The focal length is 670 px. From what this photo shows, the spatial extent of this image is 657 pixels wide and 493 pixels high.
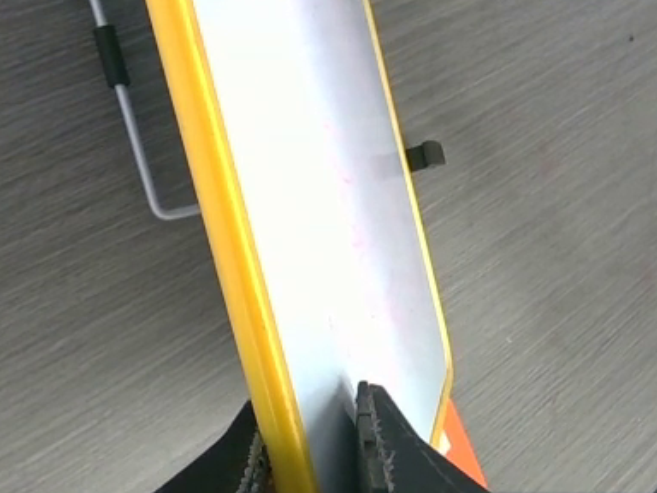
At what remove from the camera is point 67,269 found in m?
0.31

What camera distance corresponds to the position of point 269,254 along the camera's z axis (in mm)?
113

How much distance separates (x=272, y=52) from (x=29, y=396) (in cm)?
22.4

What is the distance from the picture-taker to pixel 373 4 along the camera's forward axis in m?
0.41

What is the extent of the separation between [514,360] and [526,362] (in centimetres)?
1.1

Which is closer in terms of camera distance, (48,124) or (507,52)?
(48,124)

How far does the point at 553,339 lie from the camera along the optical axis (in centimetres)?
45.2

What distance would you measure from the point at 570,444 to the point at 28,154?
0.38 metres

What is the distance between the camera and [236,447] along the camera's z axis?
4.01 inches

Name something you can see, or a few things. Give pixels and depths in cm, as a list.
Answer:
- board (305, 153): 15.6 cm

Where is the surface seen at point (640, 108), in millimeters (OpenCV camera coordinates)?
(236, -103, 512)

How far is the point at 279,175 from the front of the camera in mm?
131

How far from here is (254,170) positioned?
116 millimetres

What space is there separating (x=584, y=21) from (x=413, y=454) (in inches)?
18.37

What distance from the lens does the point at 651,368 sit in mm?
497

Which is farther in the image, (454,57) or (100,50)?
(454,57)

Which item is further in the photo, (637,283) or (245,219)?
(637,283)

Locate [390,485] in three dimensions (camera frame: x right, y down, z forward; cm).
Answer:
(0.8, 3.2, 8.6)
